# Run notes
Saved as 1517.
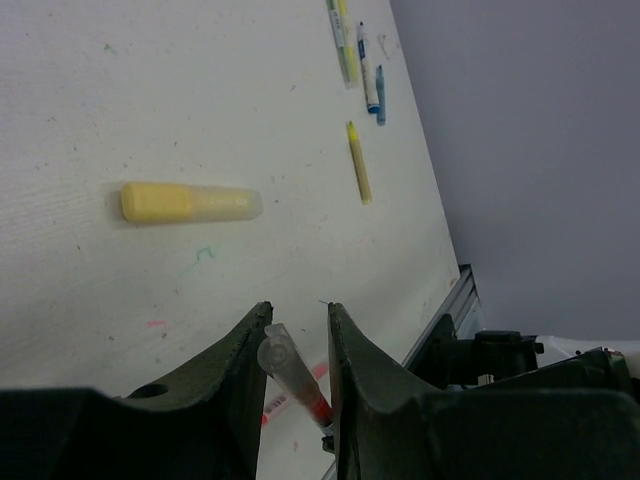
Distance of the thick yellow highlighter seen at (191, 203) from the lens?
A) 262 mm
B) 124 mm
A
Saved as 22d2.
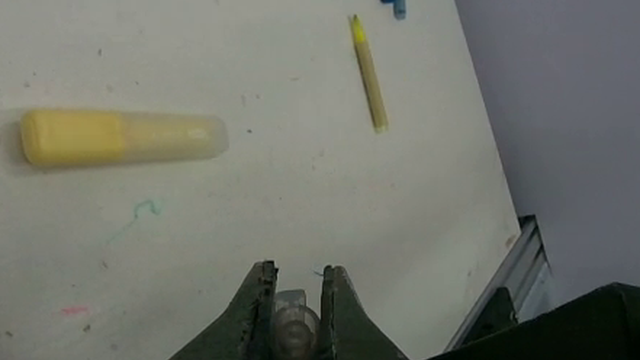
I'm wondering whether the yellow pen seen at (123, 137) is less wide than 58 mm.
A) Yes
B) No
A
